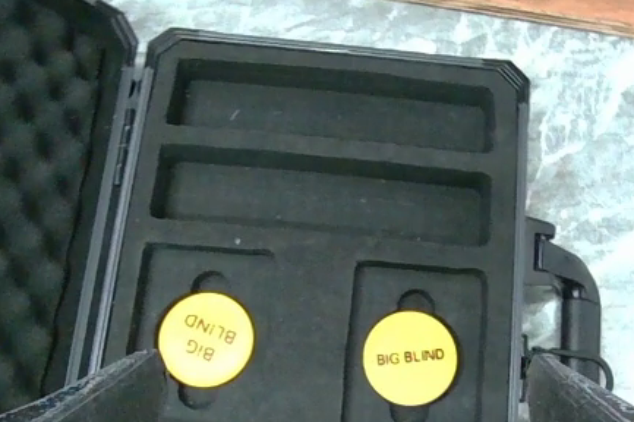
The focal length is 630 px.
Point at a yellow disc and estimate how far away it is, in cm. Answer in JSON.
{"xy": [409, 348], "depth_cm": 32.3}
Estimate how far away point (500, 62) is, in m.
0.34
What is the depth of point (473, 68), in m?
0.34
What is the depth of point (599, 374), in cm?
35.0
